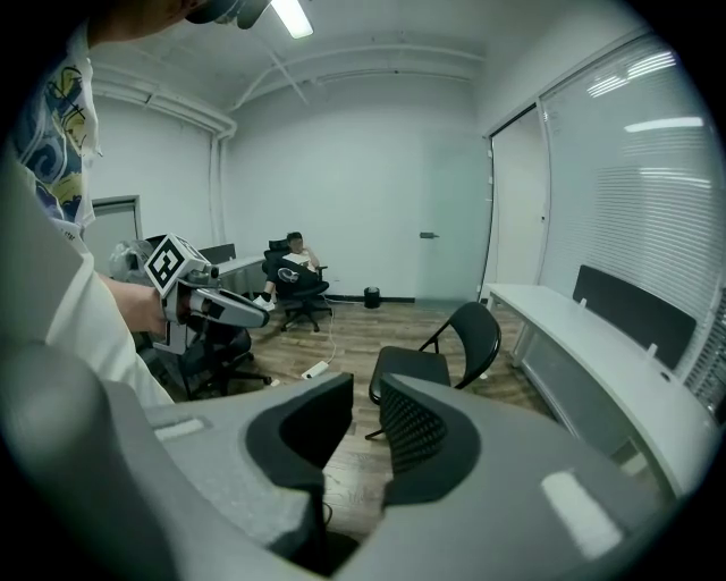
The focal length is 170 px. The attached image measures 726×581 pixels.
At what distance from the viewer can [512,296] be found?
32.72 inches

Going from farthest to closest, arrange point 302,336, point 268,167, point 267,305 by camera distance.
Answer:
point 268,167, point 302,336, point 267,305

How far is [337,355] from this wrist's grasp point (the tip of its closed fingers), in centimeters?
153.3

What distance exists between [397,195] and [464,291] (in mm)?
1532

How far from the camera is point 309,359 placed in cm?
146.5

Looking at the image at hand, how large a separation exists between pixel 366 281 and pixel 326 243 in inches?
31.37

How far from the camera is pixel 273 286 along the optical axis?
1572 millimetres

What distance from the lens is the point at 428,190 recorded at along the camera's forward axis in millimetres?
1826

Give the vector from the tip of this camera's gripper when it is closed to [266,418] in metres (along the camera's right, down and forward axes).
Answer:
(-0.031, -0.003, -0.054)

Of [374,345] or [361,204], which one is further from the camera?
[361,204]

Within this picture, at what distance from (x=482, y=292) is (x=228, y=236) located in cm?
401.9

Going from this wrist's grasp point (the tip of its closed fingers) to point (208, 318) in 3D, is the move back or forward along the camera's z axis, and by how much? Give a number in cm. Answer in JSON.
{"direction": "forward", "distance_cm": 7.6}

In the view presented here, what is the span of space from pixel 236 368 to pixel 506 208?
12.055 ft

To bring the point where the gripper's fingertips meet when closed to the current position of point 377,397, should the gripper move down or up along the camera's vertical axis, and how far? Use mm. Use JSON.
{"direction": "down", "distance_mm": 432}

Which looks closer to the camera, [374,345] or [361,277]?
[374,345]

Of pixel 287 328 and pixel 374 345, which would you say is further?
pixel 287 328

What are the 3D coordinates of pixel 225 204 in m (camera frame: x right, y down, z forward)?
(-2.191, -1.360, 2.108)

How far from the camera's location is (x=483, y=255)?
192.9 centimetres

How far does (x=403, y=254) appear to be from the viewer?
2.189 meters

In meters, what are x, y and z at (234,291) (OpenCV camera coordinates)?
(-2.152, 0.009, 2.459)

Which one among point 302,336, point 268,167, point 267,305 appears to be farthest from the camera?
point 268,167

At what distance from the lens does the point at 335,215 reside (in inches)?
85.28

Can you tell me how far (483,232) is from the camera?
1.832 m

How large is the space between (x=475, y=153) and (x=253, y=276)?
12.107 feet

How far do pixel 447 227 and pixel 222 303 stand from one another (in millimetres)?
2262

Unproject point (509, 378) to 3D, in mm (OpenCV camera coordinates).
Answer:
(1240, 745, 1091)

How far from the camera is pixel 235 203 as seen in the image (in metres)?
2.271
